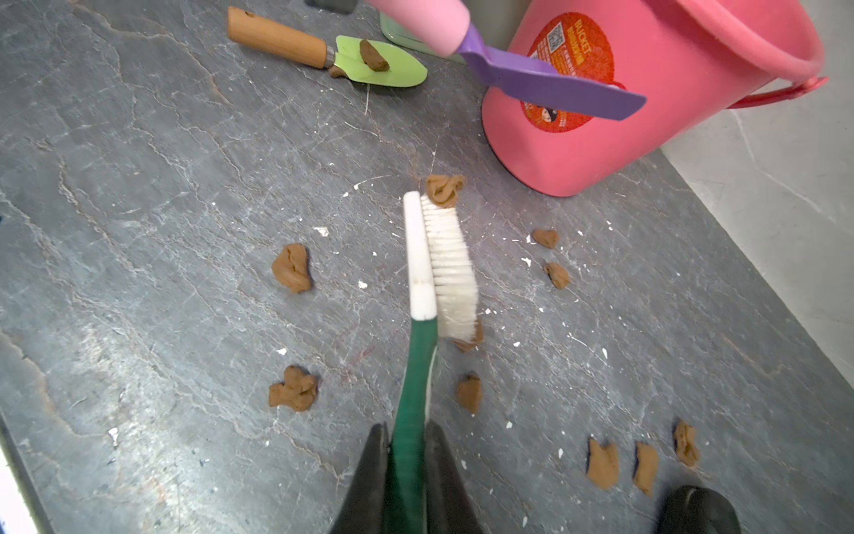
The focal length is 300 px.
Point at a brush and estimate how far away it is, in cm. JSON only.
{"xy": [443, 259], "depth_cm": 13.1}
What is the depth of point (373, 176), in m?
0.272
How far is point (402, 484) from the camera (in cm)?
7.0
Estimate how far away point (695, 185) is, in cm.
47.6
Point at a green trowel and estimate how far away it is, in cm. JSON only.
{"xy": [405, 74], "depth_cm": 32.3}
